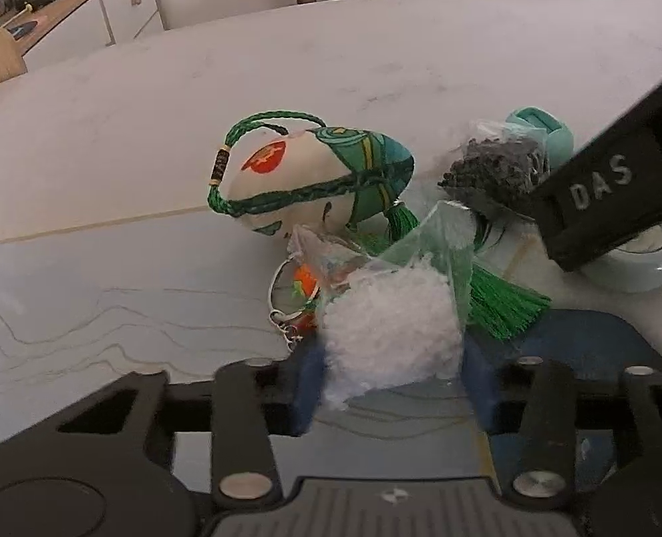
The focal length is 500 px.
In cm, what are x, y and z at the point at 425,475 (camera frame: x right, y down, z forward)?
(2.7, 6.3, 14.0)

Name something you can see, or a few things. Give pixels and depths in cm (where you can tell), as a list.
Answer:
- green cord (314, 193)
- teal pencil sharpener (545, 122): 21.8 cm
- keyring (290, 301)
- table (466, 55): 32.0 cm
- green tassel (498, 301): 17.5 cm

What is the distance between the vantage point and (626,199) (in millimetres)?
97

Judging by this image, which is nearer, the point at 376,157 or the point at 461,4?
the point at 376,157

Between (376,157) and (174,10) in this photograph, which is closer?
(376,157)

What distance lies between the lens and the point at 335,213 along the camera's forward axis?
0.179 m

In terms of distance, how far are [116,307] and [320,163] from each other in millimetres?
113

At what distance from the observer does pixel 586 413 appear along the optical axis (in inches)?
3.51

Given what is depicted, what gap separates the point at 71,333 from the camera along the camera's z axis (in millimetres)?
201

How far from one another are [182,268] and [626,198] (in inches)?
7.10

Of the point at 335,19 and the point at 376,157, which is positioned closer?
the point at 376,157

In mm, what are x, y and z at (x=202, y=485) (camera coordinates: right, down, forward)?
(-43, 71, 149)

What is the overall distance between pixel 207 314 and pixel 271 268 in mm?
33

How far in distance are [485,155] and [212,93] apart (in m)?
0.211

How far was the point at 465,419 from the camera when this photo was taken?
0.150 meters

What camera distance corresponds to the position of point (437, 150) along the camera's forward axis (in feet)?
0.814

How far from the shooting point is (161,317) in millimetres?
200

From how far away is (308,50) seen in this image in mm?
361
